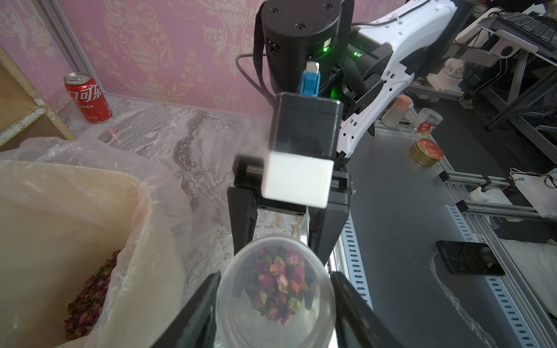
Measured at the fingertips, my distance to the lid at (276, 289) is 0.2 in.
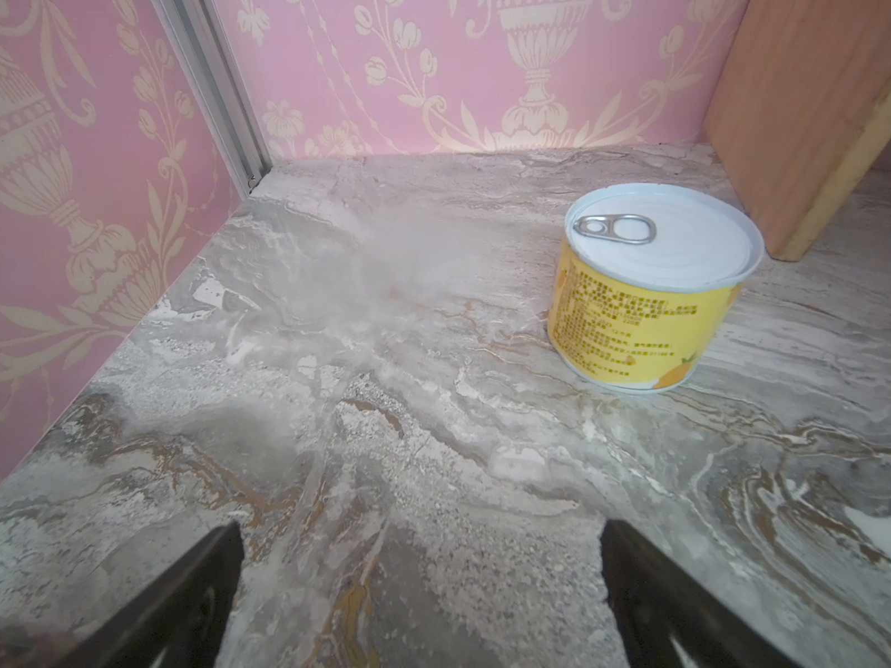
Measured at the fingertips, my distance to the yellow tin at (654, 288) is 4.7 in.
